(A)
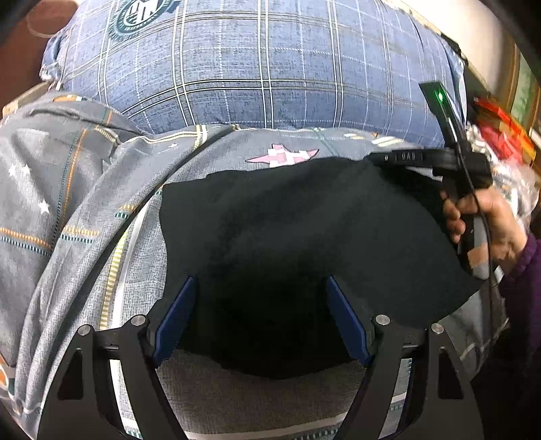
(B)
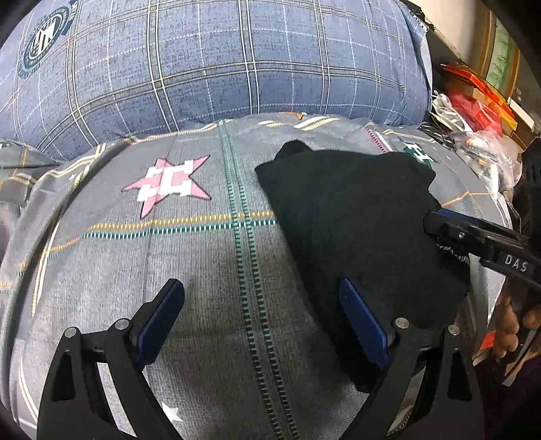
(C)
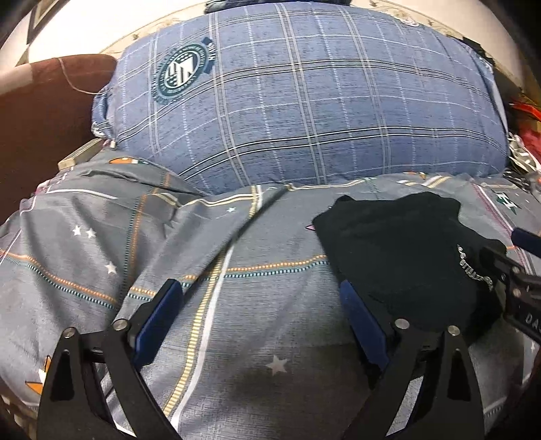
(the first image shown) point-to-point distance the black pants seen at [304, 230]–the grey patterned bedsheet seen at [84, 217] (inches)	8.5
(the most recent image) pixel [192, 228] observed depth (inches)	12.0
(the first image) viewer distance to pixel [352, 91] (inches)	13.7
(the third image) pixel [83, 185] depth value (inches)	10.0
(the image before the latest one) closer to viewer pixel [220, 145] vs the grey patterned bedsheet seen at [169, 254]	grey patterned bedsheet seen at [169, 254]
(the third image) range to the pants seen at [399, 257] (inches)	5.5
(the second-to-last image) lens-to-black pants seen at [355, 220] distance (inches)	5.2
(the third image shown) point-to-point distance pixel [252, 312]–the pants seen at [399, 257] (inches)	5.3
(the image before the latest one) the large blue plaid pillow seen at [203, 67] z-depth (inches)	10.1
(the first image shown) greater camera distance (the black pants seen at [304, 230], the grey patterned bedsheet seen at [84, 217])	grey patterned bedsheet
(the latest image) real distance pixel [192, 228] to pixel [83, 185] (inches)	8.5
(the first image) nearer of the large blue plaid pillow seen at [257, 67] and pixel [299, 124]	large blue plaid pillow seen at [257, 67]
